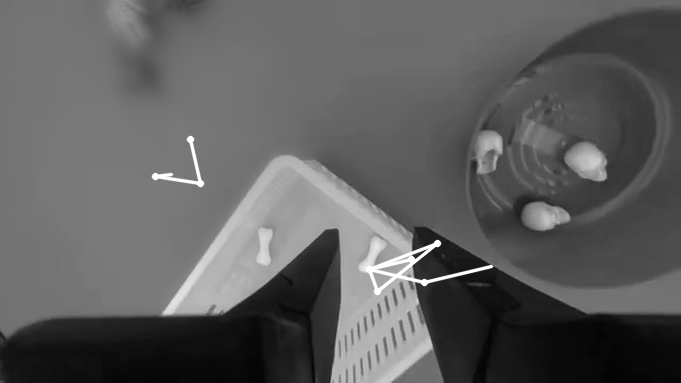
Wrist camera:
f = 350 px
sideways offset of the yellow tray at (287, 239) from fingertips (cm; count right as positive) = -4.4
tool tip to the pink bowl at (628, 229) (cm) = 15.3
